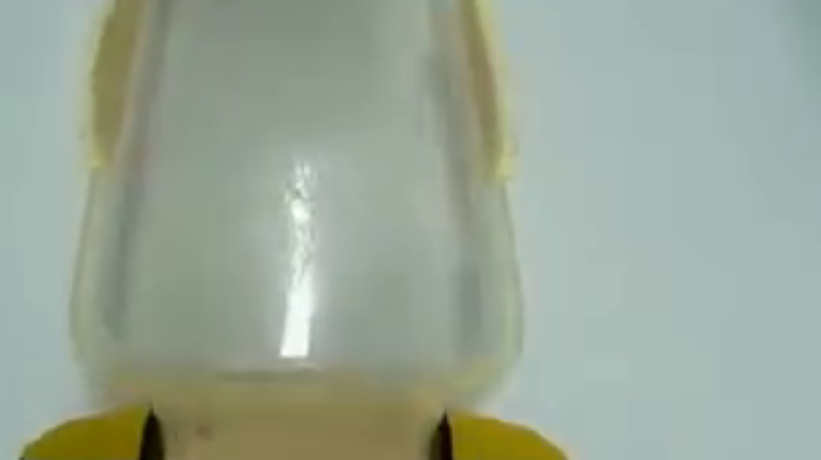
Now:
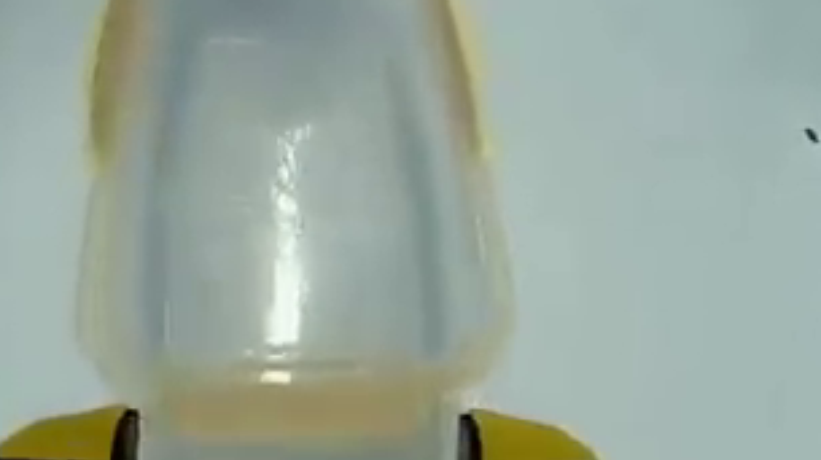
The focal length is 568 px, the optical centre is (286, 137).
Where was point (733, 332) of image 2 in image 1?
out of view
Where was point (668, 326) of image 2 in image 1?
out of view
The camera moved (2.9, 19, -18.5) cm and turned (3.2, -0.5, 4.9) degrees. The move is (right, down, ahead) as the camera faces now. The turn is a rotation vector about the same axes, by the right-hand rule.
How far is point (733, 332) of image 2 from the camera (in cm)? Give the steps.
In image 1: out of view, so can't triangulate
Depth: about 18.4 cm
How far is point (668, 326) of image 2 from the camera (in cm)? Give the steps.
In image 1: out of view, so can't triangulate
Depth: about 18.9 cm
